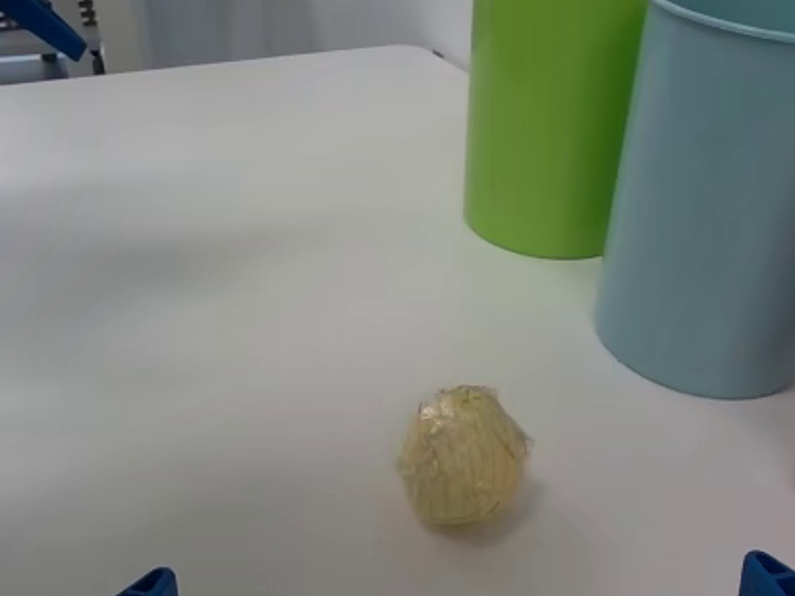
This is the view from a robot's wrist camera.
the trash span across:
0.063m
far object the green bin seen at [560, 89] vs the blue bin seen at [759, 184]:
The green bin
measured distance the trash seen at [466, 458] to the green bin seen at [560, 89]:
0.304m
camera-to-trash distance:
0.346m
